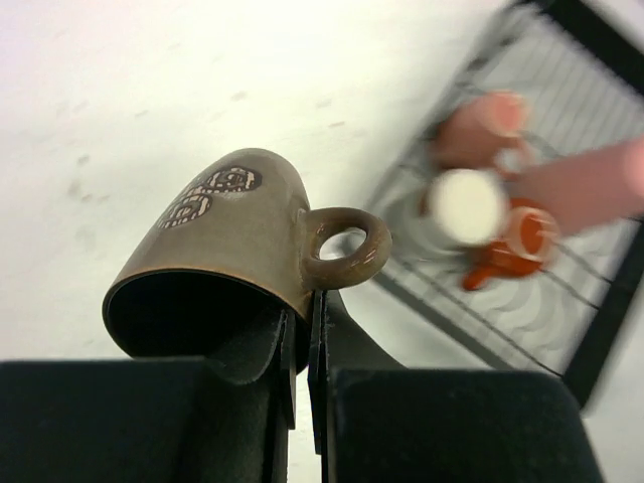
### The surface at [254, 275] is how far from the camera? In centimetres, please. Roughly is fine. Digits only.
11

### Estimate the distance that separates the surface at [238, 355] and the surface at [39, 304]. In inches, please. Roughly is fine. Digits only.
14

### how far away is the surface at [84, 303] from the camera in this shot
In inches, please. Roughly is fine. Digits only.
14

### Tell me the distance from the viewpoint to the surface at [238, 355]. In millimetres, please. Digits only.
82

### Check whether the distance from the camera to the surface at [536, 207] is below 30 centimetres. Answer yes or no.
No.

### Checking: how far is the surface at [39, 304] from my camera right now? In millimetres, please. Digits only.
347

